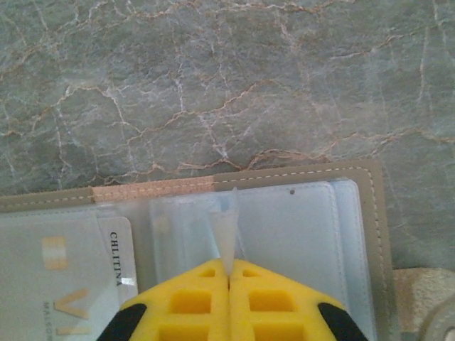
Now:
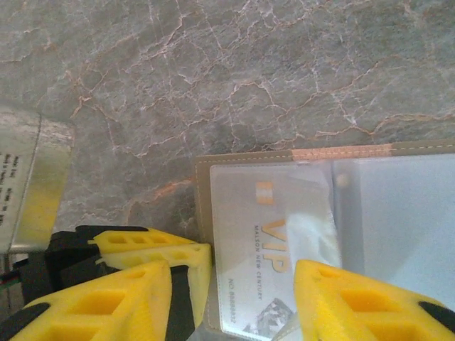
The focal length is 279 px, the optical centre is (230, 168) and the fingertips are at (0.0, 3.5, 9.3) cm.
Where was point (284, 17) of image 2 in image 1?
[142, 6]
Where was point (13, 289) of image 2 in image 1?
out of view
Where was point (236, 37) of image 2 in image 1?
[72, 18]
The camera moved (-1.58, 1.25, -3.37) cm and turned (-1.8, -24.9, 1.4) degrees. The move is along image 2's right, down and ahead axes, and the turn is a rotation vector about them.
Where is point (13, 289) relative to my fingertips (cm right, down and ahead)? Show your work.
Match in image 1: out of view, so can't triangulate
Estimated depth ≈ 10.2 cm
Right of the camera = (x - centre x) * depth / focal length = (13 - 230) * 10.2 / 279 = -7.9 cm
Down from the camera = (y - centre y) * depth / focal length = (289 - 168) * 10.2 / 279 = 4.4 cm
From the fingertips = (right, down, depth) - fingertips = (-7.9, 4.4, 10.2) - (0.0, 3.5, 9.3) = (-7.9, 0.9, 0.9) cm
Would the fingertips close on that exact spot? no
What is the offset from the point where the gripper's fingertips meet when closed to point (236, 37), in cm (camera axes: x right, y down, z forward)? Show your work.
Match in image 1: (72, 18)
Lens distortion: small
Corrected for the turn = (72, 18) rotated by (1.8, 24.9, -1.4) degrees = (203, 29)
Shift in x = 203 - 236 = -33 px
Pixels from centre = 203 - 230 = -27 px
Depth = (focal length * move right - pixels from centre * move ahead) / shift = (279 * (-1.58) - (-27) * (-3.37)) / (-33) = (-440.82 - 90.99) / (-33) = -531.81 / (-33) = 16.1 cm
Right of the camera = (x - centre x) * depth / focal length = (236 - 230) * 16.1 / 279 = 0.3 cm
Down from the camera = (y - centre y) * depth / focal length = (37 - 168) * 16.1 / 279 = -7.6 cm
From the fingertips = (right, down, depth) - fingertips = (0.3, -7.6, 16.1) - (0.0, 3.5, 9.3) = (0.3, -11.1, 6.8) cm
Would the fingertips close on that exact spot? no
